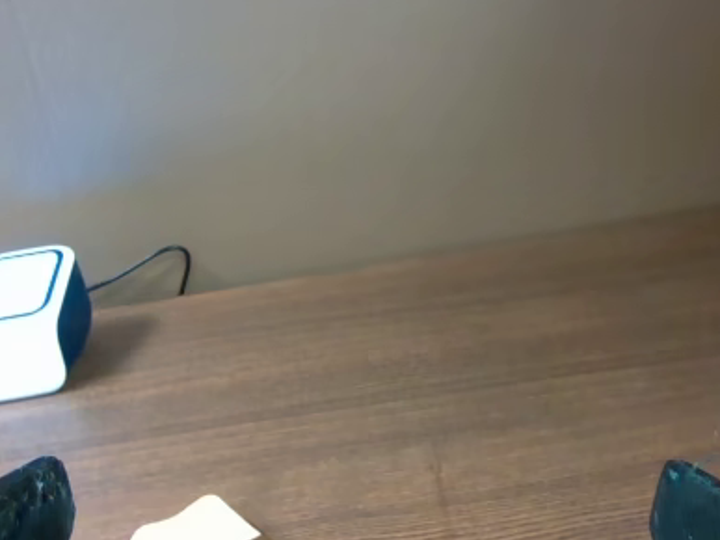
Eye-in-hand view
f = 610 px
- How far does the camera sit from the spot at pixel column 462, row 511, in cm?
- 32.8 cm
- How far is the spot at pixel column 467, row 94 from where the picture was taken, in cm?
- 59.5 cm
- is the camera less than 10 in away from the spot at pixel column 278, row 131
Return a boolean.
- false
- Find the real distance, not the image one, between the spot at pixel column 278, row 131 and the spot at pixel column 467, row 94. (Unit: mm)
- 191 mm
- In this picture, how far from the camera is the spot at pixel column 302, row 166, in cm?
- 60.8 cm
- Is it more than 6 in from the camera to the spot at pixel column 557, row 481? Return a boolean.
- true
